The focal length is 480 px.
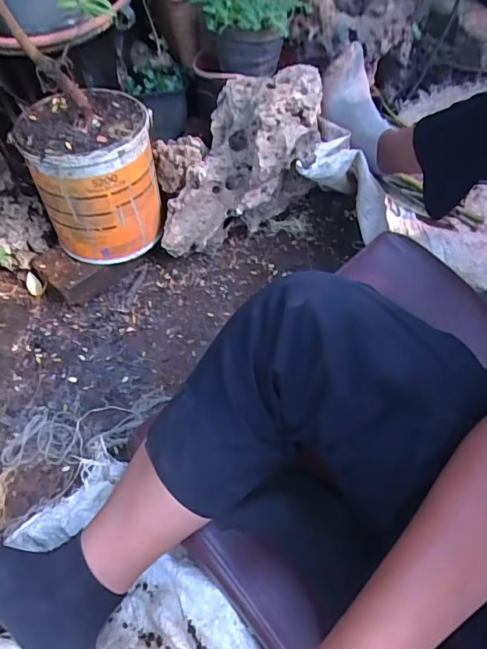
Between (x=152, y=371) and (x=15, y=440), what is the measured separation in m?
0.20

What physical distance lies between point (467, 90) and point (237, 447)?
885 millimetres

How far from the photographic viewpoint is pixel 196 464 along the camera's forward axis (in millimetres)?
437

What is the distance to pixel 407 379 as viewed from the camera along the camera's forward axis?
0.40m

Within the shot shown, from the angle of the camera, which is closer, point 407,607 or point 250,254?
point 407,607

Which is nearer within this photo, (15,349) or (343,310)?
(343,310)

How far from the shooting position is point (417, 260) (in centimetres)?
66.3

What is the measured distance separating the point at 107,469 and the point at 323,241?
1.651ft

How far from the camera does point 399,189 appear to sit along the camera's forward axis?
0.83 m

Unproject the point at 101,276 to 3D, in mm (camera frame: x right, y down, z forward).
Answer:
(-228, -77, 767)

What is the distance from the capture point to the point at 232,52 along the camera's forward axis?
778mm

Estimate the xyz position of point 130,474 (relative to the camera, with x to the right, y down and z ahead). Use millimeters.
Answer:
(-114, 151, 480)

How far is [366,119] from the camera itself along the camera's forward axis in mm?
837

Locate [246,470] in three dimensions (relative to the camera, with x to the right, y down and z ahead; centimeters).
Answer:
(0.3, 13.5, 44.0)

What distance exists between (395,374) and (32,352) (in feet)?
1.73

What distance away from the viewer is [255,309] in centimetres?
43.1

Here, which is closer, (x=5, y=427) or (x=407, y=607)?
(x=407, y=607)

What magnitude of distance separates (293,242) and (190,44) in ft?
1.24

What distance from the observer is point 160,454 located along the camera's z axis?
446 mm

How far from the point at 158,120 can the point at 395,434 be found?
27.18 inches

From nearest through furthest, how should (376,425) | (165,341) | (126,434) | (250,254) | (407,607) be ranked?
(407,607) < (376,425) < (126,434) < (165,341) < (250,254)

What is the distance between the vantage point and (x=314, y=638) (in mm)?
472

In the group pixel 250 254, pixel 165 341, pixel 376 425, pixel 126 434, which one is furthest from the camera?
pixel 250 254
